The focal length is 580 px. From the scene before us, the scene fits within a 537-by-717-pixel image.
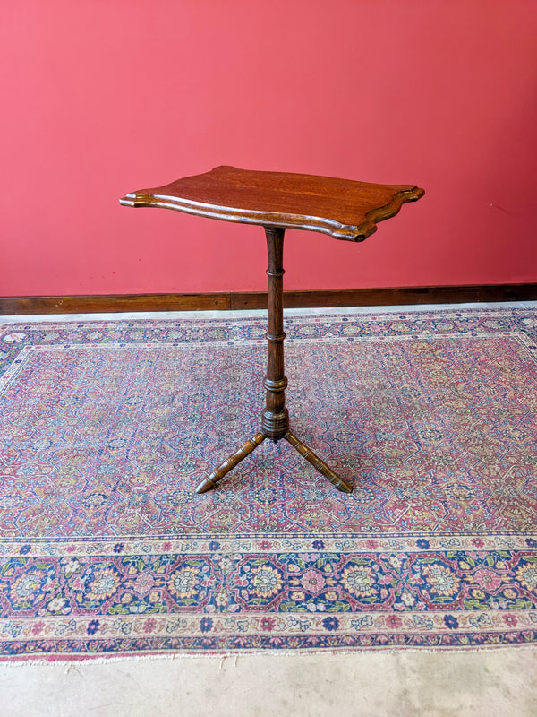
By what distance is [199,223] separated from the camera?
133 inches

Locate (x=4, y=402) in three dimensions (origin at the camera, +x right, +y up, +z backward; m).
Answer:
(-1.22, -0.20, -2.68)

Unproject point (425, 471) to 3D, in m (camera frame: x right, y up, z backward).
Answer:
(0.59, -0.43, -2.20)

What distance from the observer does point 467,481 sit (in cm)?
214

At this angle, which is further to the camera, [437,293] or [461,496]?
[437,293]

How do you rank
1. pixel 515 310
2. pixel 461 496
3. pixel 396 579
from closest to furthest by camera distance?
pixel 396 579 → pixel 461 496 → pixel 515 310

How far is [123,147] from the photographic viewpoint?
10.5 ft

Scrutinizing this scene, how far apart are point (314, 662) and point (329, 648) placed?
0.19 ft

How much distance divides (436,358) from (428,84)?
1.47 m

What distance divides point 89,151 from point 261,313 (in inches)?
52.1

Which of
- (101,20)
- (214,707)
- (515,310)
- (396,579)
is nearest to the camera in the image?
(214,707)

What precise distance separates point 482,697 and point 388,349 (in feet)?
6.12

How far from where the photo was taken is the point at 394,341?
3162 millimetres

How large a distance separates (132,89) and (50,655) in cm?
270

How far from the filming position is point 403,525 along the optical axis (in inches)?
76.7

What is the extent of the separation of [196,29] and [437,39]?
1250 millimetres

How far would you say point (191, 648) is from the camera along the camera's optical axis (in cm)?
157

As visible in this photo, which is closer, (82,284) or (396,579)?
(396,579)

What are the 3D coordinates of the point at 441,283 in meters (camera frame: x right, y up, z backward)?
(1.07, 0.46, -3.58)

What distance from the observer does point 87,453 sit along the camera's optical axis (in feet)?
7.66

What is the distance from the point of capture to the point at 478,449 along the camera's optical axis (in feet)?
7.58

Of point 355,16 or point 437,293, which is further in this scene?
point 437,293

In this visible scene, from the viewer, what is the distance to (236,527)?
1961mm
